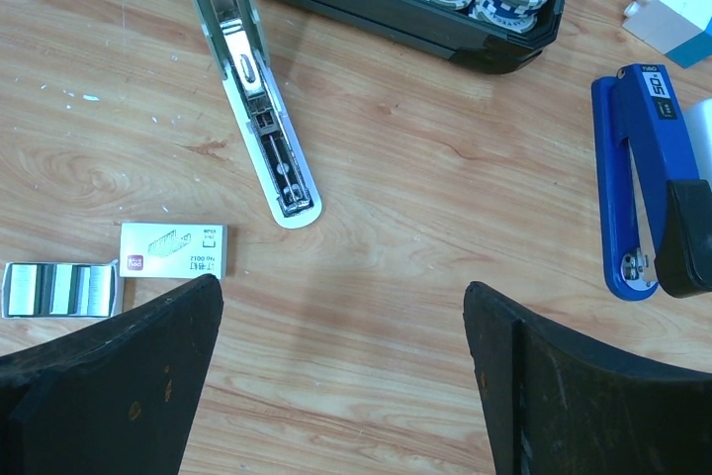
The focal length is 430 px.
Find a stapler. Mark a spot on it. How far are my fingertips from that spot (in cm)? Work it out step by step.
Where the fingertips would meet: at (340, 286), depth ≈ 14.9 cm
Stapler: at (683, 213), depth ≈ 23.3 cm
Ahead = object depth - fingertip depth = 23.3 - 14.9 = 8.4 cm
Right of the fingertips ≈ 18.7 cm
Down from the fingertips ≈ -3.0 cm
Total distance = √(ahead² + right² + down²) = √(8.4² + 18.7² + (-3.0)²) = 20.7 cm
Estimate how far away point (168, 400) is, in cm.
10.7
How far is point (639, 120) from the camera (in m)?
0.259
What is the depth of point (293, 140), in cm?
24.2
